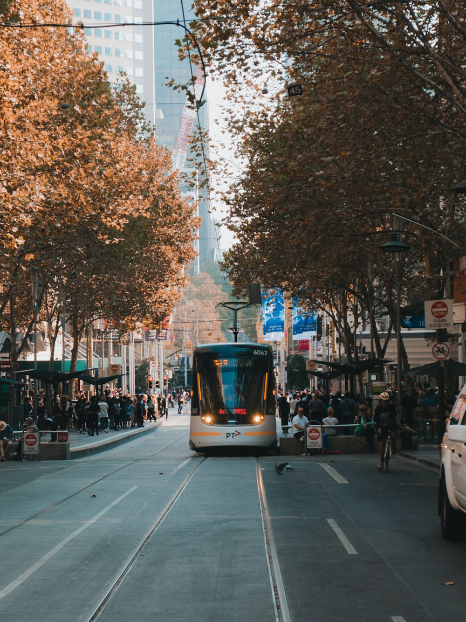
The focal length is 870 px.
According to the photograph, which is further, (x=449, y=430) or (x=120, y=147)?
(x=120, y=147)

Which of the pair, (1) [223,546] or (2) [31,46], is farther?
(2) [31,46]

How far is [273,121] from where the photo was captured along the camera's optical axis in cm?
2945

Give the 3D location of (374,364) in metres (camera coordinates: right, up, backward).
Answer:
(5.53, -2.10, -33.81)

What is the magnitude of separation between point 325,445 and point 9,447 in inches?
385

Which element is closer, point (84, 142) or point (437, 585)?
point (437, 585)

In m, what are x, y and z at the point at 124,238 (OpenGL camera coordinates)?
(-4.50, 3.01, -35.91)

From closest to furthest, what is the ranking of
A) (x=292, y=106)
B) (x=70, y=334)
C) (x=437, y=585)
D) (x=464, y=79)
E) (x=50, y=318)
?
(x=437, y=585), (x=464, y=79), (x=292, y=106), (x=50, y=318), (x=70, y=334)

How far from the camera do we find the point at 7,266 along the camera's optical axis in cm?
2855

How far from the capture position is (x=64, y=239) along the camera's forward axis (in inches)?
1281

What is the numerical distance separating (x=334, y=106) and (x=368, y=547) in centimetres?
1114

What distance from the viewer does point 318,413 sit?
28.7 meters

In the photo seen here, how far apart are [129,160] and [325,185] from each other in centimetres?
1934

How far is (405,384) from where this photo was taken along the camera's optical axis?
36656mm

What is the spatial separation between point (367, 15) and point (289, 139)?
8.26 m

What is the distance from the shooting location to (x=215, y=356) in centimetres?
2623

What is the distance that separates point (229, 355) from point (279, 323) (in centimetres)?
2389

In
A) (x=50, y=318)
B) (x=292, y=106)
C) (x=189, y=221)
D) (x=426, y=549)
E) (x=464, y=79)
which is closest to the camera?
(x=426, y=549)

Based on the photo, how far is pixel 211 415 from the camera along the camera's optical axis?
25.6m

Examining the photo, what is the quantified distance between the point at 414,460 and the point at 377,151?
903cm

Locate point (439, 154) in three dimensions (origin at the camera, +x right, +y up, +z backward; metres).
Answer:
(5.11, 3.88, -21.41)

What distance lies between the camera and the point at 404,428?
21.3m

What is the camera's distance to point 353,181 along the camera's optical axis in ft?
68.1
